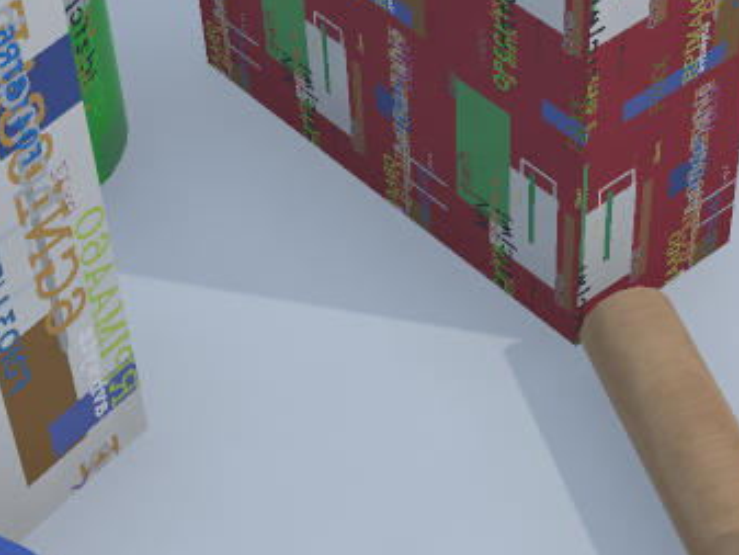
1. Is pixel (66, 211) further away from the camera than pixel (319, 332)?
nope
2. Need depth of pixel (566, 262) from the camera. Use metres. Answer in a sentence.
That's 0.488 m.
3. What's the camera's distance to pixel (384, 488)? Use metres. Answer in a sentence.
Its depth is about 0.476 m.
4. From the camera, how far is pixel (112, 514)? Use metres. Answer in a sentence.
Pixel (112, 514) sits about 0.474 m away.
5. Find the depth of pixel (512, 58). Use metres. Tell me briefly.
Approximately 0.463 m.
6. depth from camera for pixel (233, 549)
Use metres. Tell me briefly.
Around 0.464 m.
